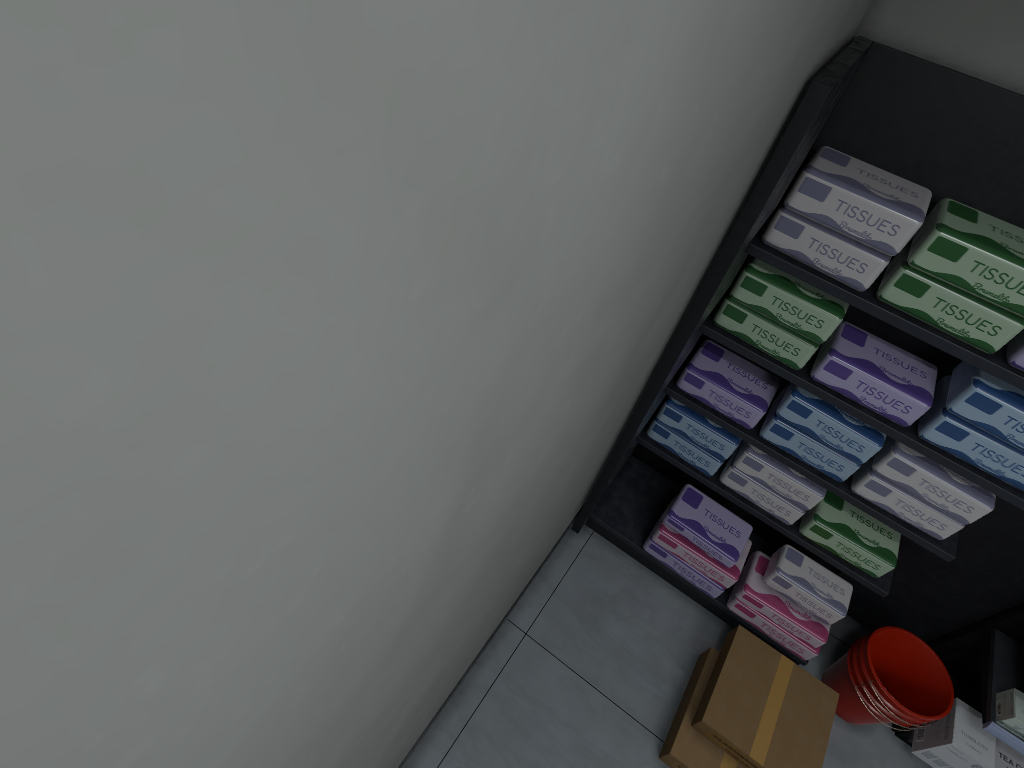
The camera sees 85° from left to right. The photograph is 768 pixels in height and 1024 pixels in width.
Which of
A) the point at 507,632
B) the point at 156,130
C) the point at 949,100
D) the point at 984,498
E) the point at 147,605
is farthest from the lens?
the point at 507,632

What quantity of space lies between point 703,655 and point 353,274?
7.746 ft

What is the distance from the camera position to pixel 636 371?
1.35 m

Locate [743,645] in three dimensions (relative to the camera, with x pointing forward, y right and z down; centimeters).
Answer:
(205.8, 84.9, 95.9)

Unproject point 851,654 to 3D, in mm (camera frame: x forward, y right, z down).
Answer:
(2059, 1246, 992)

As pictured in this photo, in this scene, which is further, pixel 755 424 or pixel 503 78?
pixel 755 424

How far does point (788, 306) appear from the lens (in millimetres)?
1543

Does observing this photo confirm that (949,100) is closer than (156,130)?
No

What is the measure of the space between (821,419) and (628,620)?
1.13m

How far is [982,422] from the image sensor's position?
142.7 centimetres

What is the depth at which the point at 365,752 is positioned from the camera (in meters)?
1.00

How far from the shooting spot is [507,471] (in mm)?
711

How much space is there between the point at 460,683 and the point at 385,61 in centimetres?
210.7

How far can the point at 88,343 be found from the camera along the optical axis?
0.497 feet

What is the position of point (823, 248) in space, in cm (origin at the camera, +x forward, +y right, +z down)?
(140.6, 78.0, -33.9)

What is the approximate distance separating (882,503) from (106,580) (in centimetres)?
201.5

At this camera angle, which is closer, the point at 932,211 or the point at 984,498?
the point at 932,211

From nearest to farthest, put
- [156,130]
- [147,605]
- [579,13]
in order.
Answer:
[156,130]
[147,605]
[579,13]

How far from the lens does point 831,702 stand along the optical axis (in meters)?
1.98

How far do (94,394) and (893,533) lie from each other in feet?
7.66

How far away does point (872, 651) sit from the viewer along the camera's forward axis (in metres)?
2.16

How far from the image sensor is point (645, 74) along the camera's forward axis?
381mm

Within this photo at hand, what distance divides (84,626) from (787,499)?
209.4 centimetres
